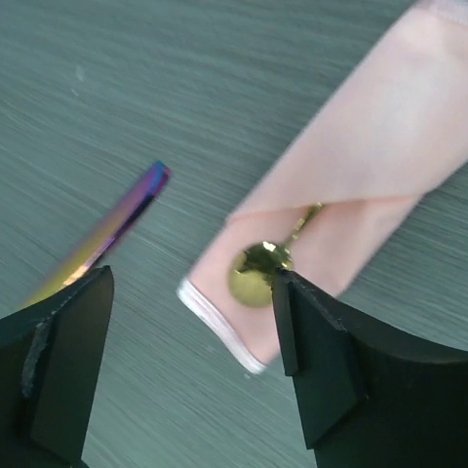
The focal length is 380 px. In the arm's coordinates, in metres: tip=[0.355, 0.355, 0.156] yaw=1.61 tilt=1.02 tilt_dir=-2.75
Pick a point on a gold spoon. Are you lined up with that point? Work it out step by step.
Gold spoon: at (255, 263)
Where the gripper would land, going straight down: (291, 268)
Offset right in the picture ~ -0.016 m
Offset up in the picture ~ 0.004 m
Picture right, in the arm's axes = (cos(yaw), sin(yaw)) = (cos(1.61), sin(1.61)) = (-0.039, 0.999)
Picture up, in the arm's axes = (-sin(yaw), cos(yaw)) = (-0.999, -0.039)
Move = offset right * picture right + offset up * picture up = -0.016 * (-0.039, 0.999) + 0.004 * (-0.999, -0.039) = (-0.003, -0.016) m
Target = tip + move = (0.355, 0.355) + (-0.003, -0.016) = (0.352, 0.339) m
Length of the move = sqrt((-0.003)**2 + (-0.016)**2) = 0.016 m
Lined up (within 0.02 m)? 0.016 < 0.02, so yes
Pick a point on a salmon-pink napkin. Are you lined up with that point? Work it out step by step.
Salmon-pink napkin: at (425, 101)
Where the gripper would land, going straight down: (291, 268)
Offset right in the picture ~ 0.084 m
Offset up in the picture ~ 0.095 m
Picture right, in the arm's axes = (cos(yaw), sin(yaw)) = (cos(1.61), sin(1.61)) = (-0.039, 0.999)
Picture up, in the arm's axes = (-sin(yaw), cos(yaw)) = (-0.999, -0.039)
Move = offset right * picture right + offset up * picture up = 0.084 * (-0.039, 0.999) + 0.095 * (-0.999, -0.039) = (-0.098, 0.080) m
Target = tip + move = (0.355, 0.355) + (-0.098, 0.080) = (0.257, 0.435) m
Length of the move = sqrt((-0.098)**2 + 0.080**2) = 0.127 m
Lined up (within 0.02 m)? 0.127 >= 0.02, so no
